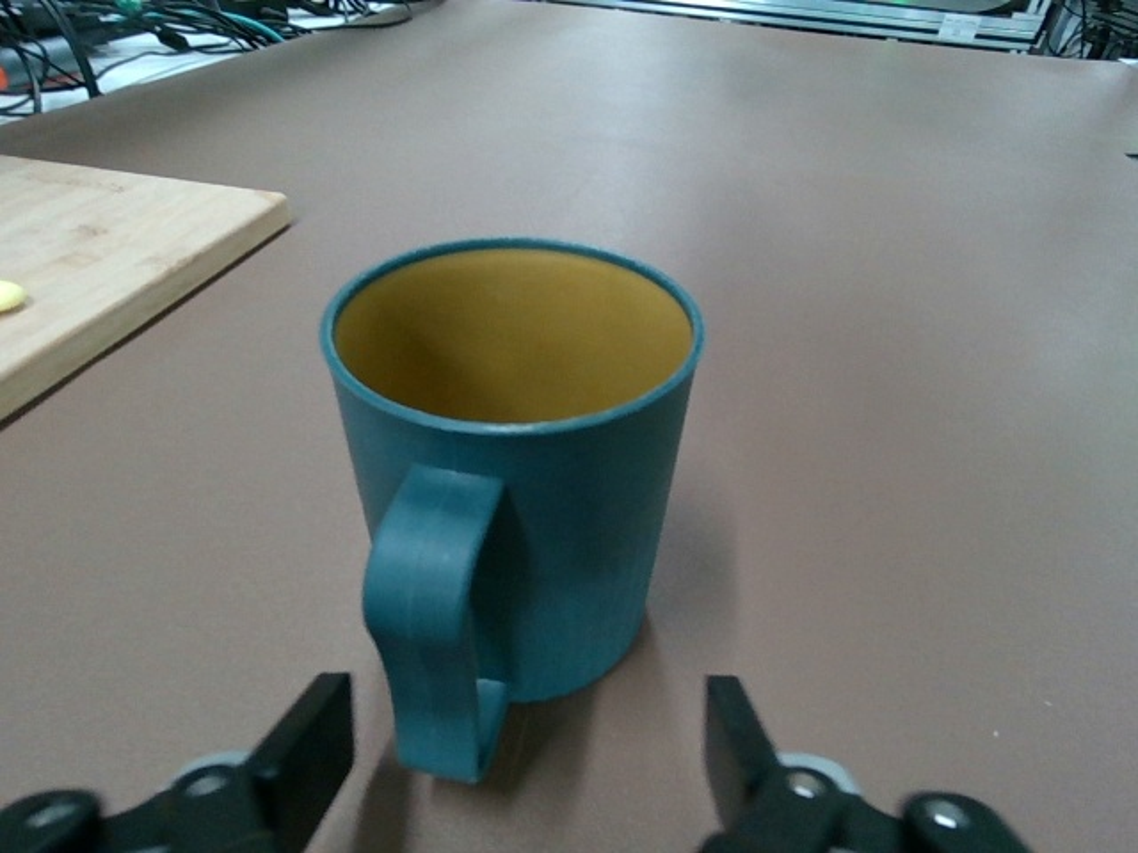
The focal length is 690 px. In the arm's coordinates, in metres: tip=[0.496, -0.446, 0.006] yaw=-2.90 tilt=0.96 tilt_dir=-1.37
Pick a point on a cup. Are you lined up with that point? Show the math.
Cup: at (511, 372)
Spot straight below the gripper: (531, 694)
Error right in the image ≈ -0.008 m
Error up in the image ≈ 0.072 m
Image right, in the arm's axes = (cos(yaw), sin(yaw)) = (cos(-2.90), sin(-2.90)) = (-0.971, -0.239)
Image up, in the arm's axes = (-sin(yaw), cos(yaw)) = (0.239, -0.971)
Move = error right × image right + error up × image up = -0.008 × (-0.971, -0.239) + 0.072 × (0.239, -0.971) = (0.025, -0.068) m
Target = tip + move = (0.496, -0.446) + (0.025, -0.068) = (0.521, -0.514) m
Distance to move = √(0.025² + (-0.068)²) = 0.072 m
Lined up (within 0.02 m)? 0.072 ≥ 0.02, so no
